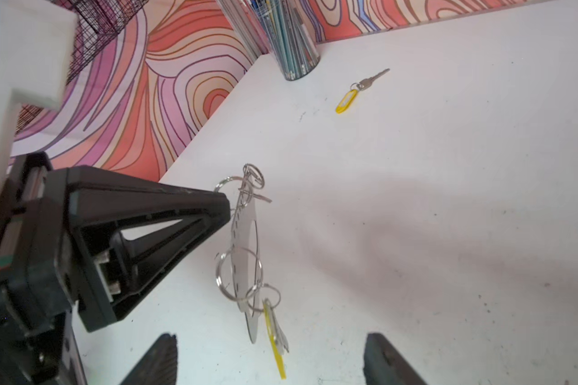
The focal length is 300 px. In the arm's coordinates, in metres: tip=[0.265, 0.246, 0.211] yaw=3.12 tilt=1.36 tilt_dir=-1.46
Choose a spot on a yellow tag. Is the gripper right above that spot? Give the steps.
Yellow tag: pixel (279, 359)
Where the gripper would land: below the picture
Gap right in the picture ~ -0.097 m
Gap up in the picture ~ 0.074 m
Picture right, in the arm's axes = (cos(yaw), sin(yaw)) = (cos(3.12), sin(3.12)) = (-1.000, 0.022)
Picture up, in the arm's axes = (-sin(yaw), cos(yaw)) = (-0.022, -1.000)
Move = gap right * picture right + gap up * picture up = -0.097 * (-1.000, 0.022) + 0.074 * (-0.022, -1.000) = (0.095, -0.076) m
Target = tip + move = (0.265, 0.246) + (0.095, -0.076) = (0.360, 0.170) m
Distance to move = sqrt(0.095**2 + (-0.076)**2) = 0.122 m
Lined up (within 0.02 m)? 0.122 >= 0.02, so no
